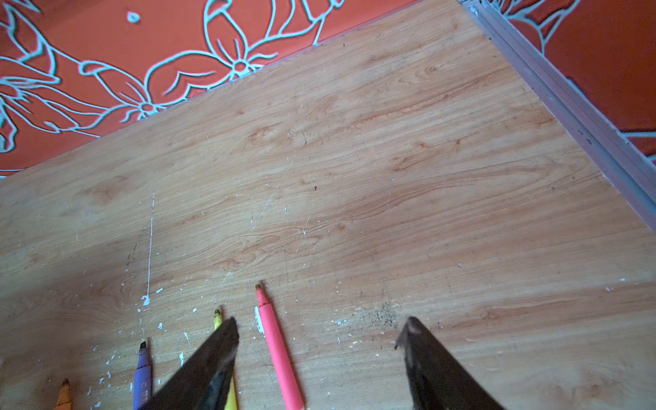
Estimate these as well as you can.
Q: Find the depth of the point at (416, 379).
A. 25 centimetres
B. 9 centimetres
C. 15 centimetres
A: B. 9 centimetres
Q: Find the depth of the point at (268, 332).
A. 24 centimetres
B. 42 centimetres
A: A. 24 centimetres
Q: Find the depth of the point at (84, 37).
A. 23 centimetres
B. 39 centimetres
C. 8 centimetres
D. 13 centimetres
A: B. 39 centimetres
Q: Find the depth of the point at (359, 183).
A. 29 centimetres
B. 15 centimetres
A: A. 29 centimetres
Q: Find the depth of the point at (123, 296).
A. 134 centimetres
B. 274 centimetres
C. 66 centimetres
D. 32 centimetres
A: D. 32 centimetres
Q: Find the depth of the point at (359, 237).
A. 17 centimetres
B. 26 centimetres
A: B. 26 centimetres
Q: I'd like to know the distance between the point at (123, 296) and the point at (359, 183).
A. 17 centimetres
B. 36 centimetres
A: B. 36 centimetres
Q: How far do you reckon the point at (268, 332) is from the point at (416, 379)?
A. 40 centimetres
B. 19 centimetres
A: B. 19 centimetres
